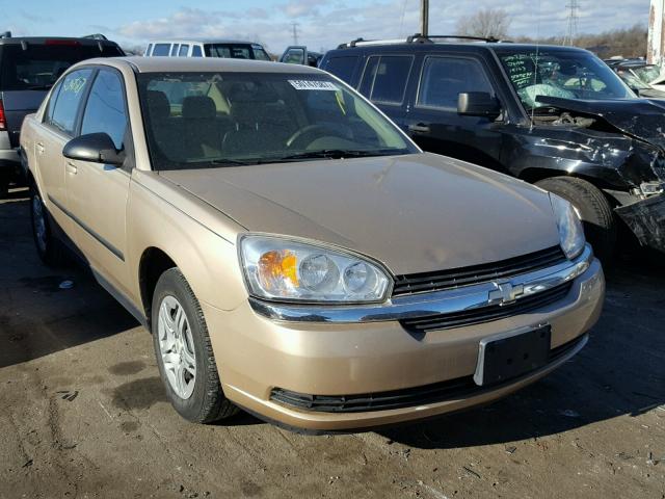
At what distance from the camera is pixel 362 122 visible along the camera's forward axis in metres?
4.08

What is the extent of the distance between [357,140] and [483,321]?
1724 millimetres

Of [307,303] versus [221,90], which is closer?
[307,303]

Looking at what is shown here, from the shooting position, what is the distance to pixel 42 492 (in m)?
2.55

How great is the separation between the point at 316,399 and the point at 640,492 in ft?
4.41

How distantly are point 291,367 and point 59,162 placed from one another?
2795 millimetres

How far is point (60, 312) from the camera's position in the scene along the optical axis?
4.39 metres

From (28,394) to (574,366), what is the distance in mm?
2889

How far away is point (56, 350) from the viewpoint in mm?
3812

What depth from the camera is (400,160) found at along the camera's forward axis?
12.0 feet

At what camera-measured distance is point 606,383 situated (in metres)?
3.47

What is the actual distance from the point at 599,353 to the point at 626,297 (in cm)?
114

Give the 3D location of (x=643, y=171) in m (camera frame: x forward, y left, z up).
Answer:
(4.63, -2.19, 0.55)

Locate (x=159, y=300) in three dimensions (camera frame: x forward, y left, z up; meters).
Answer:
(3.01, 0.79, -0.24)

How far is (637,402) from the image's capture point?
327cm

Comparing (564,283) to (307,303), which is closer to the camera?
(307,303)

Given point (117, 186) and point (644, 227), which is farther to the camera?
point (644, 227)

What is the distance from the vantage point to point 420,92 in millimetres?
6117

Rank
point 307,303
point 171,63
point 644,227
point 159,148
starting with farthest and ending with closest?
point 644,227 → point 171,63 → point 159,148 → point 307,303

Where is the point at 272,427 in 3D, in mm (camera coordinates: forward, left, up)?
(3006, 273, -815)

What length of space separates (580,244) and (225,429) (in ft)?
5.99

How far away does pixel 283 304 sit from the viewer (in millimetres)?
2354

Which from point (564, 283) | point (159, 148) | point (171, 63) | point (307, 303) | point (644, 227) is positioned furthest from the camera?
point (644, 227)
